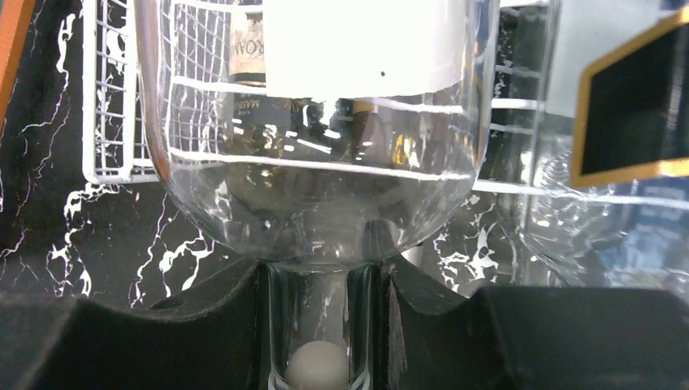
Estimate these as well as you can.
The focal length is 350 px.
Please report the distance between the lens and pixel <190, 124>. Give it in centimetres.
9.5 centimetres

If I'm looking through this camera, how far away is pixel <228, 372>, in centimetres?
6.9 centimetres

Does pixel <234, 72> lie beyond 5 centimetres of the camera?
yes

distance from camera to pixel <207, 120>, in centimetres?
9.3 centimetres

